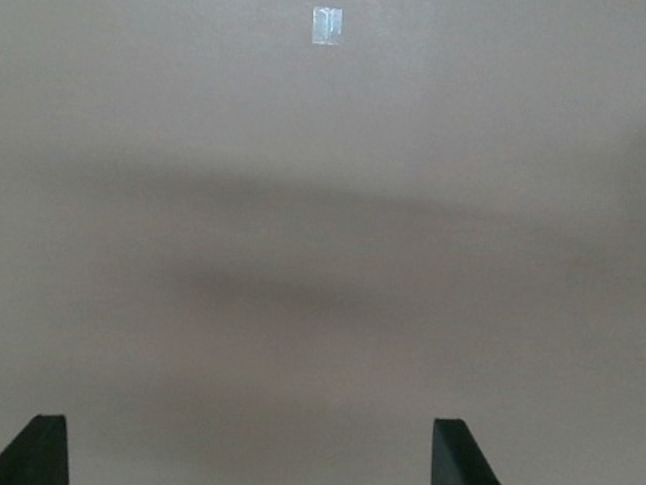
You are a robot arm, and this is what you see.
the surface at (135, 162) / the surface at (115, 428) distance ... 27 centimetres
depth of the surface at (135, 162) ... 53 centimetres
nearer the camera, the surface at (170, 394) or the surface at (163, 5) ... The surface at (163, 5)
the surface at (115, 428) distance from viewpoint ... 61 centimetres
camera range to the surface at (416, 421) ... 62 centimetres
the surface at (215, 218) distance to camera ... 55 centimetres
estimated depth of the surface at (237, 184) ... 54 centimetres
